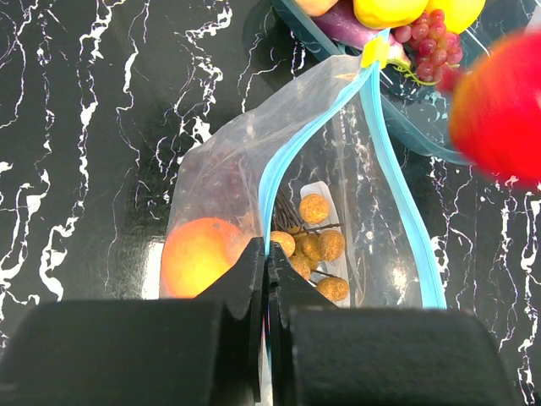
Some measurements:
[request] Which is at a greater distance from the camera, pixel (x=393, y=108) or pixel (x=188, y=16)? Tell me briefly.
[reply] It's pixel (x=188, y=16).
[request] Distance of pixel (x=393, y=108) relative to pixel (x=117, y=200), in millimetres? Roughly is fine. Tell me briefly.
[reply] The distance is about 304 millimetres.
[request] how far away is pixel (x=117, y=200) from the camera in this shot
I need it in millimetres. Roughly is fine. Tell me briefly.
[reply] About 353 millimetres from the camera.
